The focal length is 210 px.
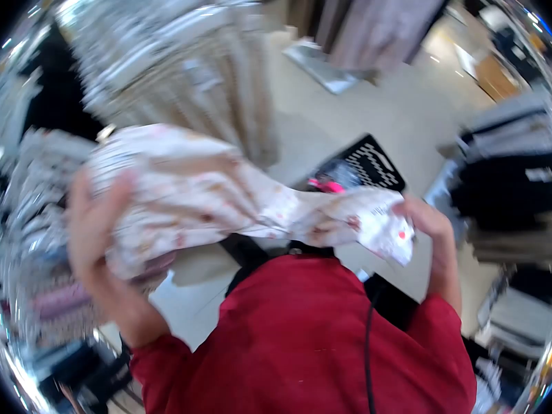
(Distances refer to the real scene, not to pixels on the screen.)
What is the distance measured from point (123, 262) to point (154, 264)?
96.3 cm

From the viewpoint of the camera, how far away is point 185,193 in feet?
0.85

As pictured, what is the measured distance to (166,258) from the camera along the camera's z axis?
1087mm

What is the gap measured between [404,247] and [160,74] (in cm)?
47.2

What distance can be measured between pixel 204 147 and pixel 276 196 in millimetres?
330

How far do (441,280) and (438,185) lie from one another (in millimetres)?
1664

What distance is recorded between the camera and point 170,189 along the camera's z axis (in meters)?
0.21

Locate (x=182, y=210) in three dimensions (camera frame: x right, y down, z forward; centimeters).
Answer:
(-12.9, 0.4, 27.5)

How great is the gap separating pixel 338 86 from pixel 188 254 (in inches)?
64.76

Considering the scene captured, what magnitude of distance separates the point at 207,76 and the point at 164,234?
285 millimetres

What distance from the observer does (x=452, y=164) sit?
144.2 centimetres

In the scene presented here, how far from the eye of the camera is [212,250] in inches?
53.12

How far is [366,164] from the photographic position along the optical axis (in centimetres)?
120.7

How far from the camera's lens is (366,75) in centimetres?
143.3

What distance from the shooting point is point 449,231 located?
0.843 feet

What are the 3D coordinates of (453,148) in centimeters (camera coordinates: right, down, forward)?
(169.5, -57.5, 144.0)

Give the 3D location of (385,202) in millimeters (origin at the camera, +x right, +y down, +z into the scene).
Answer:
(170, -8, 297)

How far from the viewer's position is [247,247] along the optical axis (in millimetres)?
1407
